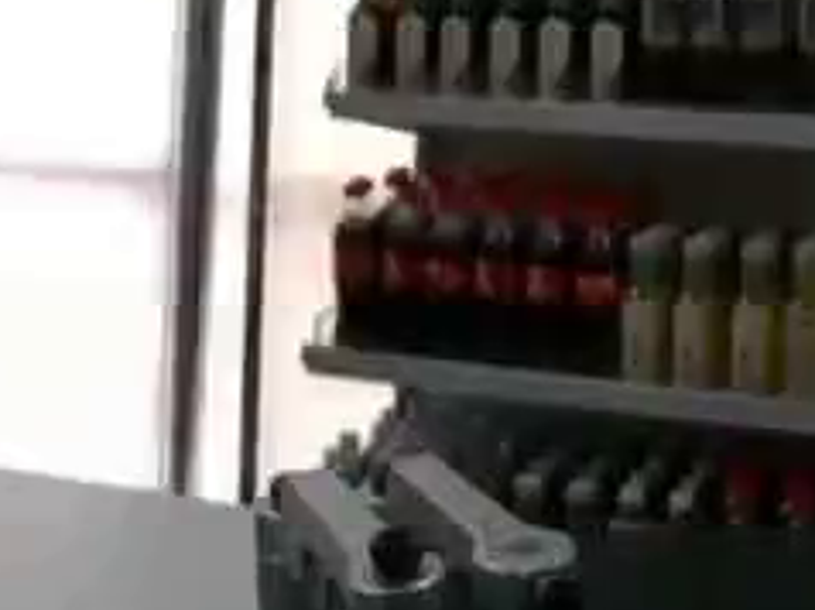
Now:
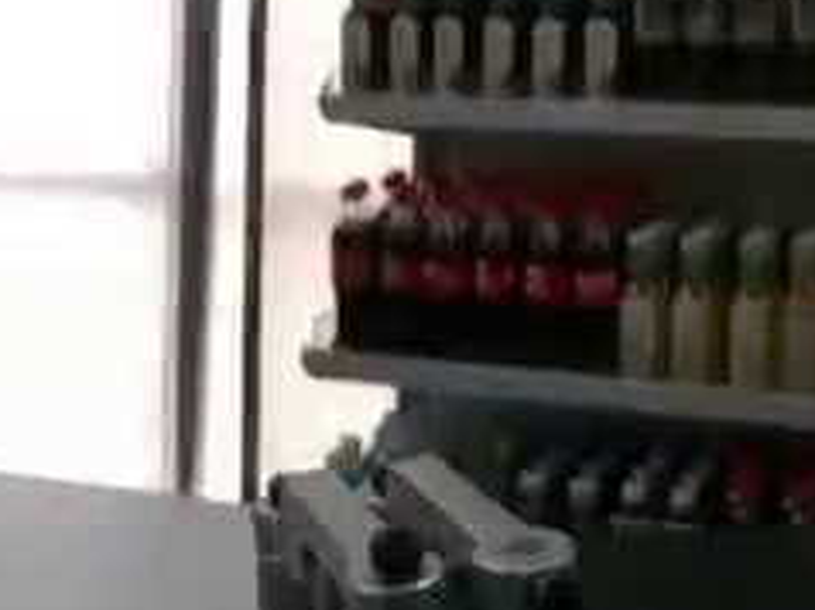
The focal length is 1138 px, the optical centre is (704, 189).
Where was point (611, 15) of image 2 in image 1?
[618, 18]
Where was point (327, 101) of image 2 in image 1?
[331, 97]
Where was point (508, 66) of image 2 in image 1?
[514, 67]
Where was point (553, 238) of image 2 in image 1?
[555, 239]
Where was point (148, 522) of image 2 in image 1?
[147, 520]
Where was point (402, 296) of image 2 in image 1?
[404, 294]
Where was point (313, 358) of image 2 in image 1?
[314, 355]
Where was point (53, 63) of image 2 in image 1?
[55, 51]
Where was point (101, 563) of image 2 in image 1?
[109, 564]
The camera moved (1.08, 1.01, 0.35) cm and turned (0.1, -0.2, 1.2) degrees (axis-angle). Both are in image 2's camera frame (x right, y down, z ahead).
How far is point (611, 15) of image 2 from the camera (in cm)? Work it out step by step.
Match in image 1: (618, 18)
Lens distortion: small
With the camera's turn undone = (618, 18) rotated by (-0.1, 0.2, -1.2) degrees = (618, 22)
Disparity in x = 618 − 611 = 7 px, too small to triangulate
Depth by eye ≈ 153.8 cm
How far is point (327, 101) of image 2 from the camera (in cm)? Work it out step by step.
Match in image 1: (331, 97)
Lens distortion: small
With the camera's turn undone = (331, 97) rotated by (-0.1, 0.2, -1.2) degrees = (334, 107)
Disparity in x = 334 − 327 = 7 px, too small to triangulate
Depth by eye ≈ 161.9 cm
